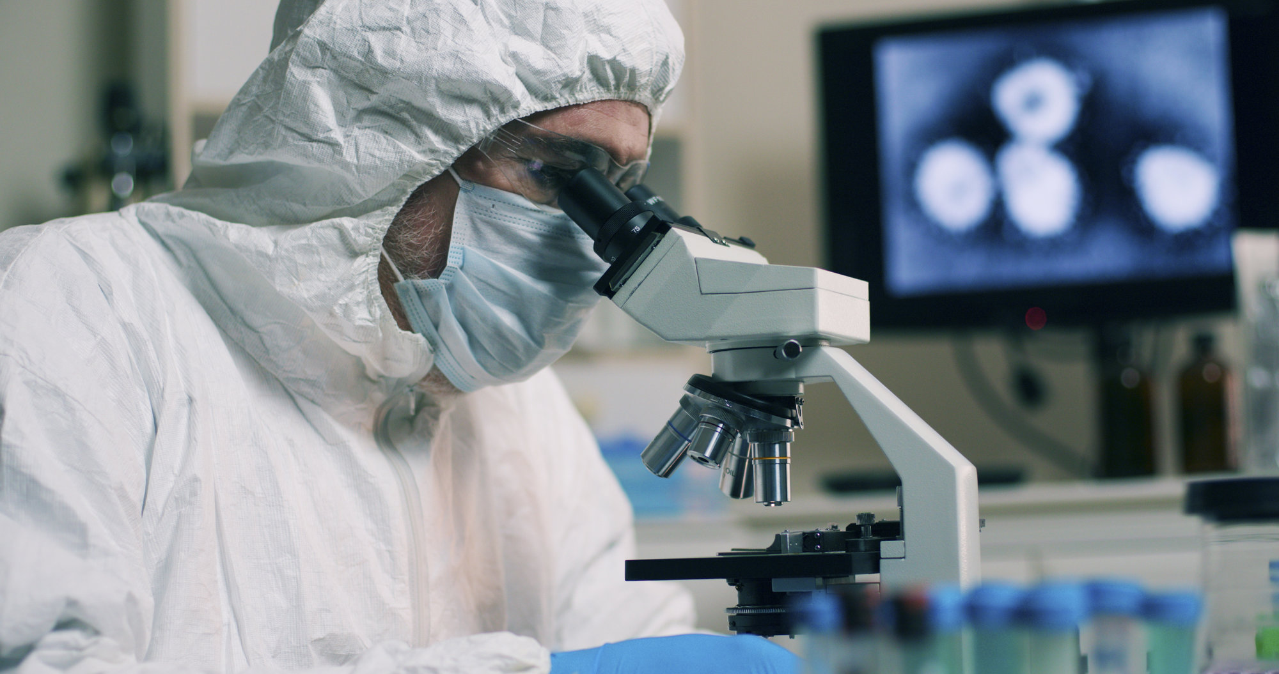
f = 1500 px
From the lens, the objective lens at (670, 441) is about 0.827 metres away.
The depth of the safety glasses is 0.913 metres.
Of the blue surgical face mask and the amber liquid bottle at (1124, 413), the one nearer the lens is the blue surgical face mask.
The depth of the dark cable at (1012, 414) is 1.833 metres.
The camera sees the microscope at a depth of 0.805 metres.
